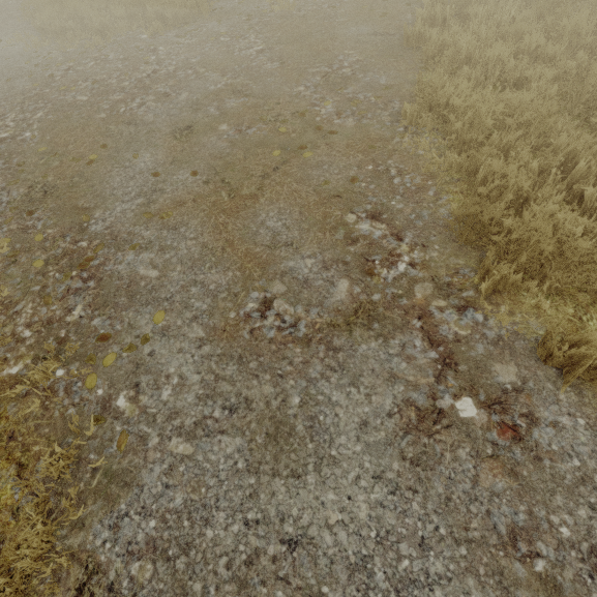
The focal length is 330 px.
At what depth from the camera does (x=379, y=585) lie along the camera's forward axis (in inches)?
80.3

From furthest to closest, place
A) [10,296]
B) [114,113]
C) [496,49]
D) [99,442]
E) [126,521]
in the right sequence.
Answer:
[114,113]
[496,49]
[10,296]
[99,442]
[126,521]

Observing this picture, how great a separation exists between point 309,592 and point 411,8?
973cm

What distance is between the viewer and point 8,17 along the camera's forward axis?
31.8ft

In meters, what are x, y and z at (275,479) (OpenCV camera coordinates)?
(-0.17, 1.30, 2.39)

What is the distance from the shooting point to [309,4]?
25.7 ft

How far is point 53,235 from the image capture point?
405 cm

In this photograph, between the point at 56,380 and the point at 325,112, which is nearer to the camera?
the point at 56,380

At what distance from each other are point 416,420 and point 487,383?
659 millimetres

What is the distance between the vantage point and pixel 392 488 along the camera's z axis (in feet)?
7.58

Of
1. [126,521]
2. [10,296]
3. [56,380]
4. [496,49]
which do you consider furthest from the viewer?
[496,49]

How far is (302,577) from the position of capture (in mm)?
2082

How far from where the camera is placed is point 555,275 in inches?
116

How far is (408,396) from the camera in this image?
8.66 ft

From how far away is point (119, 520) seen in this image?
232 centimetres

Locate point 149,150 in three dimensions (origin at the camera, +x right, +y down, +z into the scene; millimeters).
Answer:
(-2260, -2241, 4933)

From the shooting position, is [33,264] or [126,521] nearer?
[126,521]

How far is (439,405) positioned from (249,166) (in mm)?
3692

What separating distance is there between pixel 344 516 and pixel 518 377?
1713 millimetres

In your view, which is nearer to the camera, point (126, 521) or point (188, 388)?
point (126, 521)

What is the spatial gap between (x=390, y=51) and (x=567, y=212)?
475 cm

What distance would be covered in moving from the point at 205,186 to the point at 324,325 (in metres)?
2.60

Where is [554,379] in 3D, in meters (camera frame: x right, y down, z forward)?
(1.98, 0.63, 2.63)
